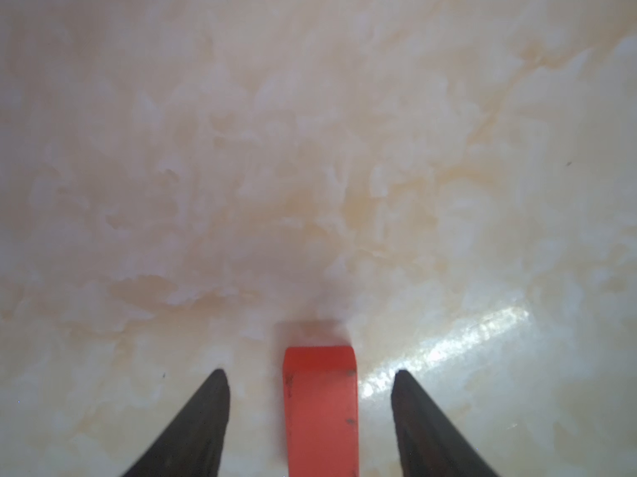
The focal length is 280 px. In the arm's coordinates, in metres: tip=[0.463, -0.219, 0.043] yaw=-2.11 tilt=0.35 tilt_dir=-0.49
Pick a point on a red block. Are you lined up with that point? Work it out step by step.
Red block: at (320, 376)
Going straight down, the gripper lands at: (312, 356)
Error right in the picture ≈ 0.003 m
Error up in the picture ≈ -0.005 m
Picture right, in the arm's axes = (cos(yaw), sin(yaw)) = (cos(-2.11), sin(-2.11)) = (-0.513, -0.858)
Picture up, in the arm's axes = (-sin(yaw), cos(yaw)) = (0.858, -0.513)
Move = error right · picture right + error up · picture up = 0.003 · (-0.513, -0.858) + (-0.005) · (0.858, -0.513) = (-0.006, 0.000) m
New position = tip + move = (0.463, -0.219) + (-0.006, 0.000) = (0.457, -0.219) m
Length of the move = √((-0.006)² + 0.000²) = 0.006 m
Lined up (within 0.02 m)? 0.006 < 0.02, so yes
